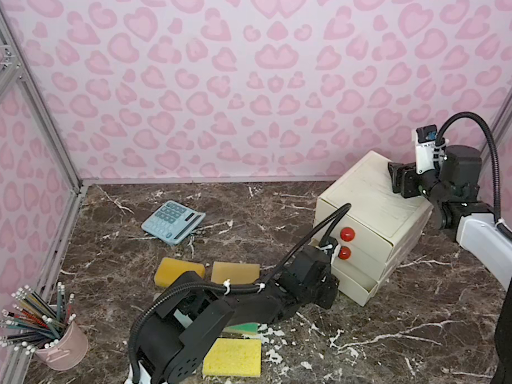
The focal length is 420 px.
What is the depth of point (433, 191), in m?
0.804
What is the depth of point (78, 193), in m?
1.248
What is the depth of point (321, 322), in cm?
94.6
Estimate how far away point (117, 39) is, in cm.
95.1
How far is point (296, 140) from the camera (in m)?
1.171
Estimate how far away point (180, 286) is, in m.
0.577
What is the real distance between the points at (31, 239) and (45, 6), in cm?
54.8
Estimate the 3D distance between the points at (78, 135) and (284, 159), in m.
0.582
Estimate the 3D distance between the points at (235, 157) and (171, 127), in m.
0.202
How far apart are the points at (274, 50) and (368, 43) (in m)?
0.218
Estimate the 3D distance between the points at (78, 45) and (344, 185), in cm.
68.4
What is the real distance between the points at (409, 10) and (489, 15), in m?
0.178
